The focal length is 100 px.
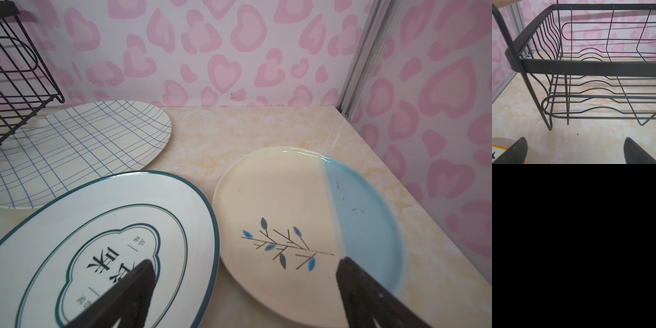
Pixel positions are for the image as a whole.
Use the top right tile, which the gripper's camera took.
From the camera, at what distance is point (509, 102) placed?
246 millimetres

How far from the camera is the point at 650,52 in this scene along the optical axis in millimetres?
421

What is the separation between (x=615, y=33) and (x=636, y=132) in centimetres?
33.4

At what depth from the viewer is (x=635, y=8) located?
31.8cm

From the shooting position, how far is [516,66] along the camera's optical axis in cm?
9.0

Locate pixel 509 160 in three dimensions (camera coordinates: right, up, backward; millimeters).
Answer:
(-45, -51, -69)

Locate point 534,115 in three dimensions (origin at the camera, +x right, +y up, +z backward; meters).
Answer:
(-0.088, -0.069, -0.222)

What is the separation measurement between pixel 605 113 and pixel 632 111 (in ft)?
0.207

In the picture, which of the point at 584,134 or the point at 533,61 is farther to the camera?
the point at 584,134

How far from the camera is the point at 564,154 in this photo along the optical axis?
171 millimetres

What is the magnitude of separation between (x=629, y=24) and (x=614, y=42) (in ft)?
0.244

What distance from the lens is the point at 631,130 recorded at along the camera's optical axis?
200 millimetres

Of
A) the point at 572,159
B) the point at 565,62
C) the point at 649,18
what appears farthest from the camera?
the point at 649,18

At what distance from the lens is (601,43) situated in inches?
16.72

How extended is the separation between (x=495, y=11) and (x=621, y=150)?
231mm

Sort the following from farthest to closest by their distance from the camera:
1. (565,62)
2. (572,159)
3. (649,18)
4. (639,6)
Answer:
(649,18) > (639,6) > (572,159) > (565,62)

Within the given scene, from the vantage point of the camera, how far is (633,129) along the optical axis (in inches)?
7.96

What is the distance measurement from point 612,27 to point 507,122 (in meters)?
0.427

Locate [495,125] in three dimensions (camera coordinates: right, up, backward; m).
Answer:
(-0.161, -0.083, -0.206)

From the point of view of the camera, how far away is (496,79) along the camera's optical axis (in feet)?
1.140

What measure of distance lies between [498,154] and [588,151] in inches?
5.63

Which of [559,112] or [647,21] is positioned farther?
[647,21]

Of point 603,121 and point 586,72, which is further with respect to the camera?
point 603,121
